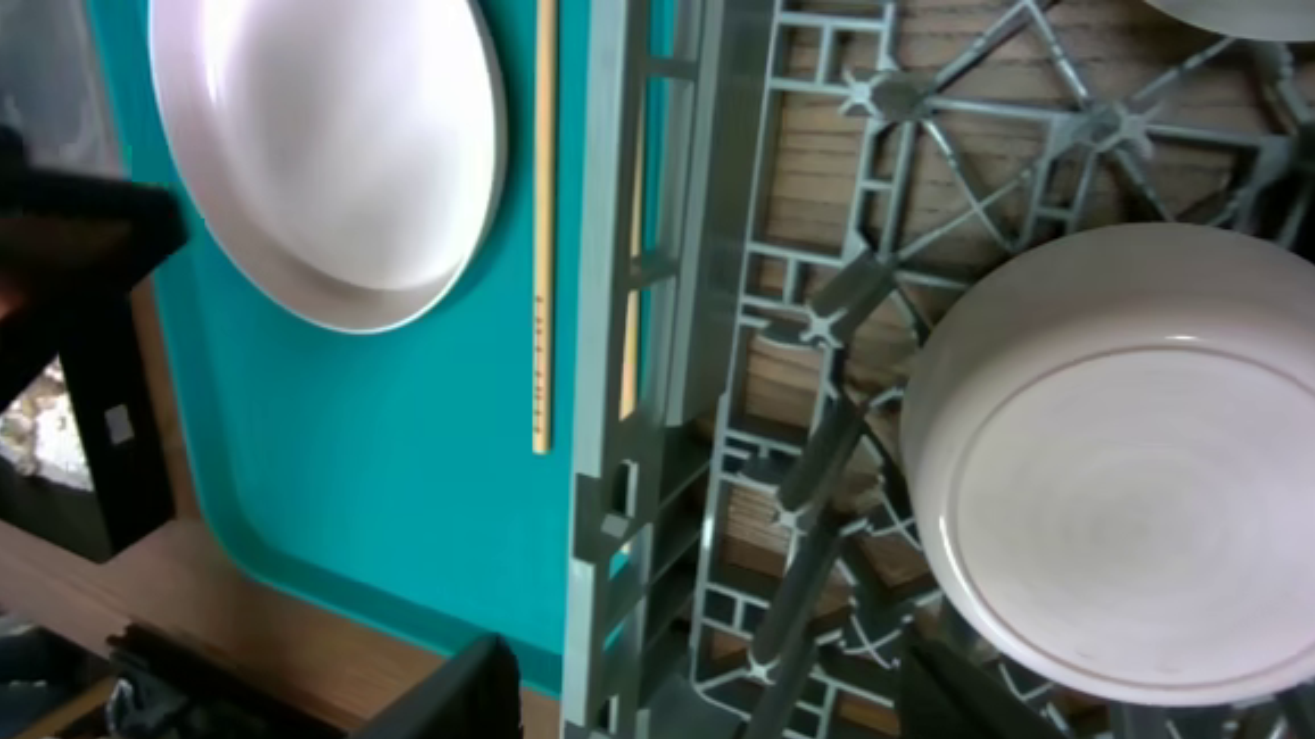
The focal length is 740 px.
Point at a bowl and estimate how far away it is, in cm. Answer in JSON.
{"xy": [1165, 451], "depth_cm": 14.9}
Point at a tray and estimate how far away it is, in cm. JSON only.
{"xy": [383, 499], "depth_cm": 39.4}
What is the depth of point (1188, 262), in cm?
15.7
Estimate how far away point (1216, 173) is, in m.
0.20
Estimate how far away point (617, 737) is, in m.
0.27
